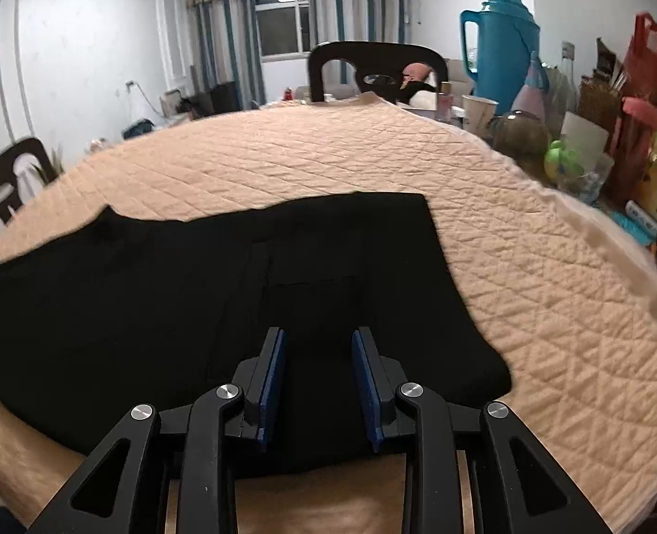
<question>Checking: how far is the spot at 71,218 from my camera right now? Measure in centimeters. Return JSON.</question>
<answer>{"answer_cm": 28.8}</answer>
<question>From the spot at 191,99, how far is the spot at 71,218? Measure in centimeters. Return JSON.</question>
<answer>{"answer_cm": 365.0}</answer>
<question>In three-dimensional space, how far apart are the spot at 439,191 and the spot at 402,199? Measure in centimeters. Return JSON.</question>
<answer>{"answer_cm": 9.2}</answer>
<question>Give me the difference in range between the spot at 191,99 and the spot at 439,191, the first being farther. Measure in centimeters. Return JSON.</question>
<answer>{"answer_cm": 267.5}</answer>
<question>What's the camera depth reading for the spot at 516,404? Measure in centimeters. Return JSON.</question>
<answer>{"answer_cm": 10.9}</answer>
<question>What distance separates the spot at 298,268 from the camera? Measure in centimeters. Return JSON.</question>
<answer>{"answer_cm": 16.4}</answer>
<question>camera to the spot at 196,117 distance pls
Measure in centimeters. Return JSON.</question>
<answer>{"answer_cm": 300.3}</answer>
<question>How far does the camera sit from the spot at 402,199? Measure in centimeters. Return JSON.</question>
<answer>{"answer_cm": 20.1}</answer>
